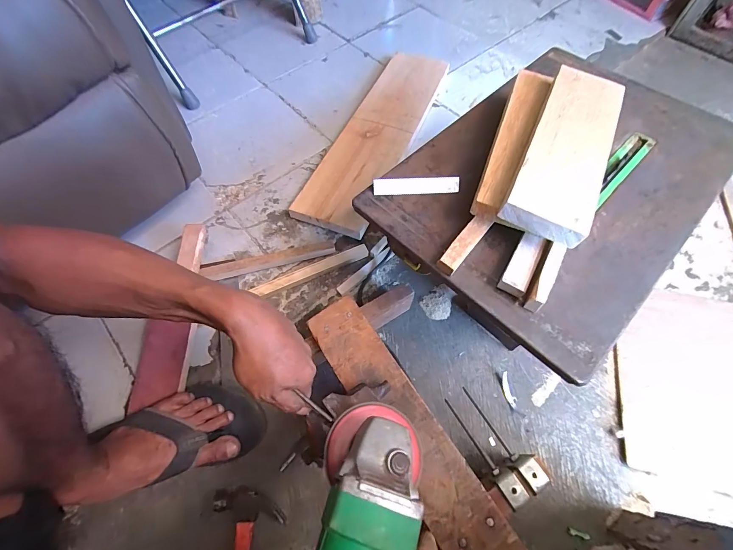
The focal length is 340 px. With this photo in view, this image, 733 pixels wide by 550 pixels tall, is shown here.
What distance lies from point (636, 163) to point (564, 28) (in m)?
0.837

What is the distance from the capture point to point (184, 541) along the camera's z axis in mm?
460

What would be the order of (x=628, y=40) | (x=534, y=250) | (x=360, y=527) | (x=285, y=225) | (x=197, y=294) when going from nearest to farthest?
(x=360, y=527)
(x=197, y=294)
(x=534, y=250)
(x=285, y=225)
(x=628, y=40)

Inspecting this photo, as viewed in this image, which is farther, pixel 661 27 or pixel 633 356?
pixel 661 27

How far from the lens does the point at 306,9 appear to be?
40.04 inches

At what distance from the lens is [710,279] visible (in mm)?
642

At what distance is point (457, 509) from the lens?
1.267ft

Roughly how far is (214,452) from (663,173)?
2.420ft

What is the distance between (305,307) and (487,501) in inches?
15.91

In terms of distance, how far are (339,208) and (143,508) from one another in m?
0.576

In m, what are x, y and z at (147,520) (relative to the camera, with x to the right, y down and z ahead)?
(-0.311, 0.348, 0.477)

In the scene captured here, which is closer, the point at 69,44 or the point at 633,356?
the point at 69,44

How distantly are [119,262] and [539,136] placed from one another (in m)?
0.452

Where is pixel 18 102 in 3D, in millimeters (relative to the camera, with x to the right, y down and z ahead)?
(-415, -205, 401)

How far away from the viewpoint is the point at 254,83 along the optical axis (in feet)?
2.981

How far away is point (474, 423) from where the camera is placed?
0.535 metres

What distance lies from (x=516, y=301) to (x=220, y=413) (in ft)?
1.454

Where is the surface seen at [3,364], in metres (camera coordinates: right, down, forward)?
(-0.232, 0.057, 0.215)

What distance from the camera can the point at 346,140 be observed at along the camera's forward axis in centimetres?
77.9

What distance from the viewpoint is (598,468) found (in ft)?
1.651

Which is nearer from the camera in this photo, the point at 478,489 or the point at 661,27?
the point at 478,489

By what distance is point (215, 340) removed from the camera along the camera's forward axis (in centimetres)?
59.1

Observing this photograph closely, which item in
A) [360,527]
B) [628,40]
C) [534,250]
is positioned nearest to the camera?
[360,527]
